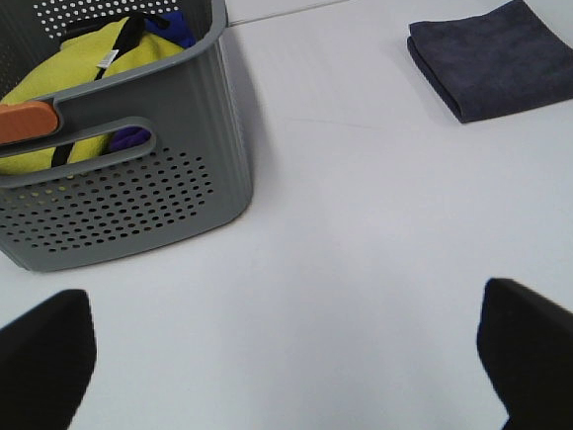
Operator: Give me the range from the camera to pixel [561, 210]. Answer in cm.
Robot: About 42.0 cm
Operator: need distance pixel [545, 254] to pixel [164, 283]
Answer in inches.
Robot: About 12.3 in
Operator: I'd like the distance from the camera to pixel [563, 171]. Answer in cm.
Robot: About 44.5 cm
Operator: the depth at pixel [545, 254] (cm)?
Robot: About 39.5 cm
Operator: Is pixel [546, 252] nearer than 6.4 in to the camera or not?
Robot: No
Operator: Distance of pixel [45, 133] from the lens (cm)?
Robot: About 29.8 cm
